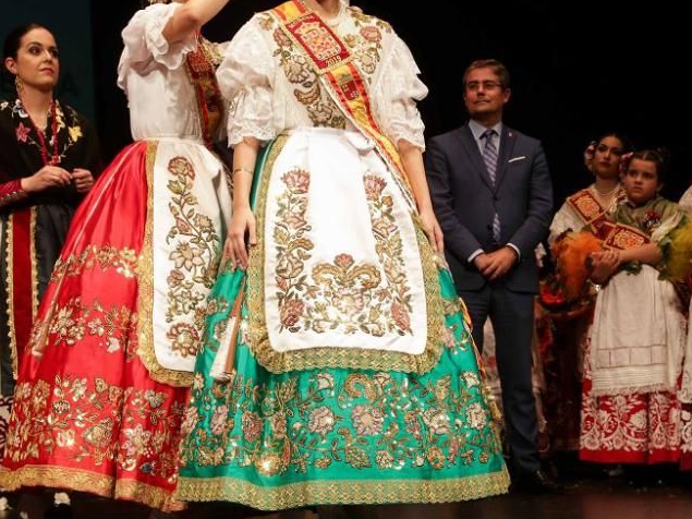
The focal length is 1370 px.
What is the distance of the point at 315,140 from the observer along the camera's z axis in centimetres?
327

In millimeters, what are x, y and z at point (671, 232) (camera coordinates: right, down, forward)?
(1255, -103, 5287)

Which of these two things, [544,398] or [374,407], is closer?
[374,407]

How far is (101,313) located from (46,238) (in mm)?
965

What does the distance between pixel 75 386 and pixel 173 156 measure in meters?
0.65

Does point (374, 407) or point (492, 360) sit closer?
point (374, 407)

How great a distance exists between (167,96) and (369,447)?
1.24m

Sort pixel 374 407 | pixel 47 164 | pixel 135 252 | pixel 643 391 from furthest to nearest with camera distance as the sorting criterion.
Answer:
pixel 643 391
pixel 47 164
pixel 135 252
pixel 374 407

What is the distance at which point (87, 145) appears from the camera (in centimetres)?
451

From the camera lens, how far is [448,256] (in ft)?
16.8

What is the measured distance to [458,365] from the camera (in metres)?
3.16

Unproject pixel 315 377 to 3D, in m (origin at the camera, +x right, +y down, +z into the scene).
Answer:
(-0.07, 0.26, 3.02)

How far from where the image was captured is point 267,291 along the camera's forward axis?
3.14 m

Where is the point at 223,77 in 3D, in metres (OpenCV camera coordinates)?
(-0.30, -0.44, 3.33)

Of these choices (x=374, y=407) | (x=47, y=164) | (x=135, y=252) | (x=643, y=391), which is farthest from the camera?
(x=643, y=391)

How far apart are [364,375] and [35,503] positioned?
129cm

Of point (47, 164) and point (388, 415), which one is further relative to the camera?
point (47, 164)

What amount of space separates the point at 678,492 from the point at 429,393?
208 centimetres

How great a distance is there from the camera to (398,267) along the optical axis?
320 cm

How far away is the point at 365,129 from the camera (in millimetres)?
3312

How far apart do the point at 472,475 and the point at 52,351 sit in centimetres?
116

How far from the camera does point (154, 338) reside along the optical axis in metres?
3.46

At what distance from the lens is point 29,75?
14.5 ft
